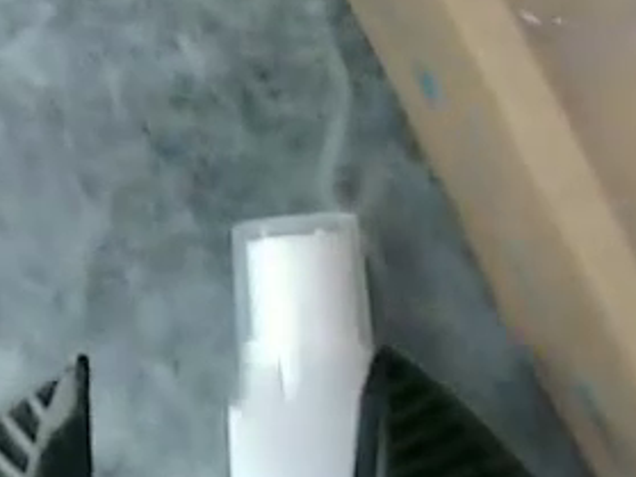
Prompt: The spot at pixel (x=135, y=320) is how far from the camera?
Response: About 15.2 cm

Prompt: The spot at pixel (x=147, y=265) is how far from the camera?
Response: About 15.3 cm

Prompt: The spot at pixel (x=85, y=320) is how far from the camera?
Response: About 15.2 cm

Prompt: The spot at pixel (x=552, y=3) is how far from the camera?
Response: About 15.2 cm

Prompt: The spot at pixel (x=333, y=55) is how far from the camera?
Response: About 15.6 cm

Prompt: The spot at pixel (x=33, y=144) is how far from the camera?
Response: About 15.2 cm

